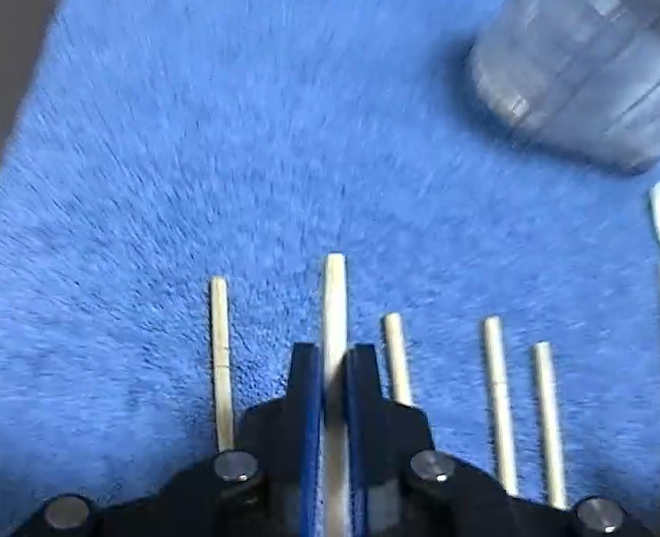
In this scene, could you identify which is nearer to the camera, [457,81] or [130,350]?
[130,350]

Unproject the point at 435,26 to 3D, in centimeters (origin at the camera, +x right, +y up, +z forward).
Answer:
(6.0, 13.6, 28.5)

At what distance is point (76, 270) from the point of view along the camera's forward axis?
18.4cm

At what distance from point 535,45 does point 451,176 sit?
73 millimetres

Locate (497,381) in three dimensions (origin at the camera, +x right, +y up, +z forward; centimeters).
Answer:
(6.7, -4.6, 20.9)

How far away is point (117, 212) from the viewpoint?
197mm

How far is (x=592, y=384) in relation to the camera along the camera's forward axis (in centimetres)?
22.5

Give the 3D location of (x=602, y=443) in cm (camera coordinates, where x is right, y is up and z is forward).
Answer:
(12.0, -8.1, 21.4)

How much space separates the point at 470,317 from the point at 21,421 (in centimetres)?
17.6

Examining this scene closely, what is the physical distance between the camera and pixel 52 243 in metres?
0.185

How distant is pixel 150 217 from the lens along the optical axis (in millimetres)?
200

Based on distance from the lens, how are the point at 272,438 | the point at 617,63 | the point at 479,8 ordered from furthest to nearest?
the point at 479,8, the point at 617,63, the point at 272,438

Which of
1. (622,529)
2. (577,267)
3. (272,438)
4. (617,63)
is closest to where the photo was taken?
(622,529)

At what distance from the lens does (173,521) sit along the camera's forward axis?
71 millimetres

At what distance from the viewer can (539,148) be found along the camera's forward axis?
270 mm

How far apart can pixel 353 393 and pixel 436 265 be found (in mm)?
126

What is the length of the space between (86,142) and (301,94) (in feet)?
0.324

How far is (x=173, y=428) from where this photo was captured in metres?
0.174

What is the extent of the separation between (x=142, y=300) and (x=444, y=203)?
0.135m

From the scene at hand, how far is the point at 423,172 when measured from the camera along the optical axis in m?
0.242

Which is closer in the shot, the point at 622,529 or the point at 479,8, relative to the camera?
the point at 622,529

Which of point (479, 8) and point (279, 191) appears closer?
point (279, 191)

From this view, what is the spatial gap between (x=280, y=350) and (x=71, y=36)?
0.570 ft
